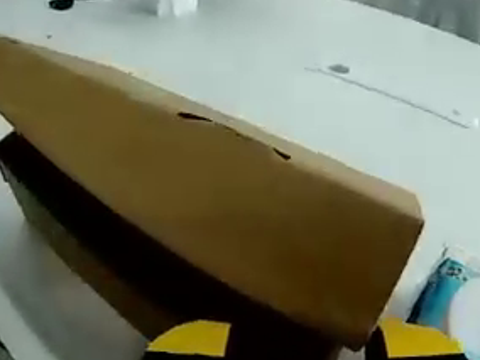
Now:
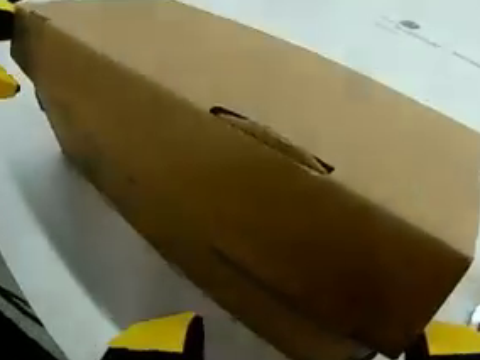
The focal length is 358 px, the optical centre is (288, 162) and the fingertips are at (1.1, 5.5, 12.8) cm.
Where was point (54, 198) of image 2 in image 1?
[19, 266]
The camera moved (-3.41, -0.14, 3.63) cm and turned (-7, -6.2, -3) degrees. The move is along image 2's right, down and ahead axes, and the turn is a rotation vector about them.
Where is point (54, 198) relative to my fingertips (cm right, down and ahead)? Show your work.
Same point in image 1: (19, 266)
Lens distortion: too large to triangulate
Estimated depth ≈ 24.6 cm
Right of the camera ≈ -19.1 cm
Down from the camera ≈ 2.9 cm
Offset = (right, down, depth) - fingertips = (-19.1, 2.9, 24.6) - (1.1, 5.5, 12.8) = (-20.2, -2.6, 11.8) cm
Between the fingers? no
